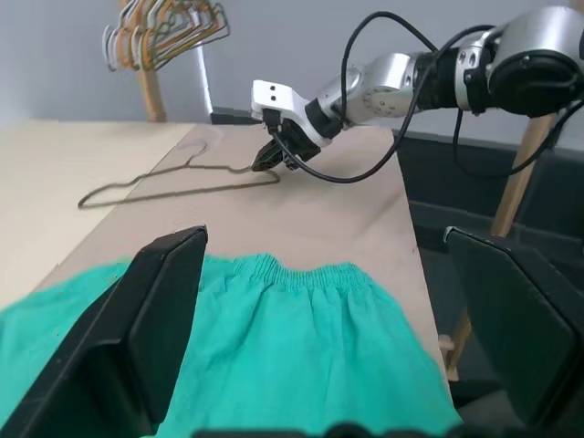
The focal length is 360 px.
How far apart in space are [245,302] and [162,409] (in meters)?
0.209

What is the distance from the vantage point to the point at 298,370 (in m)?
0.245

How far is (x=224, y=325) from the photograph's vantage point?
0.268 m

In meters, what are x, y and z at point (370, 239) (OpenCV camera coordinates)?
(0.087, 0.019, 0.384)

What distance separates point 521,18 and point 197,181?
16.12 inches

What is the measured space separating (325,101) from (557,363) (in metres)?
0.388

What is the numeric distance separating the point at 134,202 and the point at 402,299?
357 millimetres

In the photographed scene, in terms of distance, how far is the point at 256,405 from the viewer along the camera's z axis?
23.2 centimetres

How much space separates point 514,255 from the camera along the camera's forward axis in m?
0.076

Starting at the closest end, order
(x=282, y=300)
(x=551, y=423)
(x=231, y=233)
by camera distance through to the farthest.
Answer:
(x=551, y=423)
(x=282, y=300)
(x=231, y=233)

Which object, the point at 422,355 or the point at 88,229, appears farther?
the point at 88,229

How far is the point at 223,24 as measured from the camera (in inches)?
30.33

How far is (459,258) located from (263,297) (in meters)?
0.206

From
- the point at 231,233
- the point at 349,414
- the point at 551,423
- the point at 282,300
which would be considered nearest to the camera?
the point at 551,423

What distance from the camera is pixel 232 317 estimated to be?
0.896ft

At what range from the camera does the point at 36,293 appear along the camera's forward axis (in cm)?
33.1

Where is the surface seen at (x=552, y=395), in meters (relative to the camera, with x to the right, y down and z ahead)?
(0.048, 0.032, 0.063)

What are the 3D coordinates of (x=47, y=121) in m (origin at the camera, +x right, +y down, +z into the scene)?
(-0.509, -0.212, 0.740)

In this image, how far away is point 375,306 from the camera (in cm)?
27.6

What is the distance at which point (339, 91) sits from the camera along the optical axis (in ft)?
1.309

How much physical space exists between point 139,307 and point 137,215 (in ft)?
1.355

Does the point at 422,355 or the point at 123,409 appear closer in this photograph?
the point at 123,409

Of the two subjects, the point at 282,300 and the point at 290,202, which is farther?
the point at 290,202
